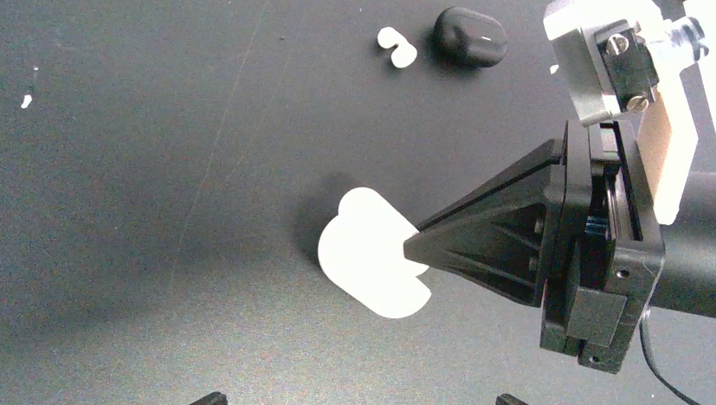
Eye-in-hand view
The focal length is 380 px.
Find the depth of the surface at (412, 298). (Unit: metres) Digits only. 0.194
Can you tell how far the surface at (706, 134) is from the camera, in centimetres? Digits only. 56.5
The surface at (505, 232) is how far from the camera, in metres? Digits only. 0.169
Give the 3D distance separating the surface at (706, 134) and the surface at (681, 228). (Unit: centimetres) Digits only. 61.9
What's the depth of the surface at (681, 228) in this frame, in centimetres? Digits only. 12.5
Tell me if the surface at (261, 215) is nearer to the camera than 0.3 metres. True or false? true
